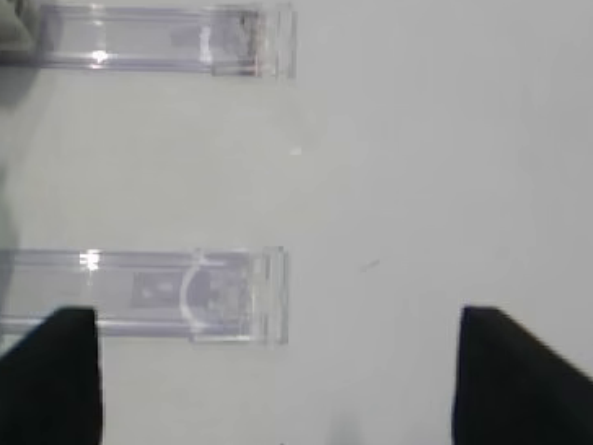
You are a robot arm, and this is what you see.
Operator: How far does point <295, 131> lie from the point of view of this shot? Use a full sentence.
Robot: In this image, the depth of point <295, 131> is roughly 35.1cm.
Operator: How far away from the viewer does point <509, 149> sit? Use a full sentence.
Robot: The range from the camera to point <509, 149> is 35.0cm.
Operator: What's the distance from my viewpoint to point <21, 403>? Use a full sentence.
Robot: Point <21, 403> has a depth from the camera of 8.8cm.
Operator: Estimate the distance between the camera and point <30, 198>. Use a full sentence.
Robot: Along the camera's viewing axis, point <30, 198> is 33.4cm out.
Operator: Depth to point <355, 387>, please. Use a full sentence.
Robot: The photo places point <355, 387> at a depth of 30.5cm.
